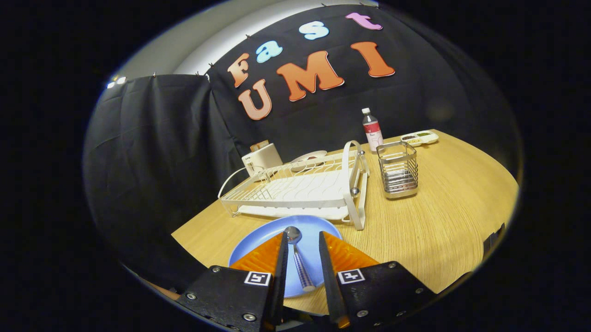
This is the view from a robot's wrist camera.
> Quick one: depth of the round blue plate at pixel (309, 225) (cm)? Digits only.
25.6
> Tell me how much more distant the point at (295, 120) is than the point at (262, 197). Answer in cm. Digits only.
36.7
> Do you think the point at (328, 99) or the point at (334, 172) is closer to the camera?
point at (334, 172)
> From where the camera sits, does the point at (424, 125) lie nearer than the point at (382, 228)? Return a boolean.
False
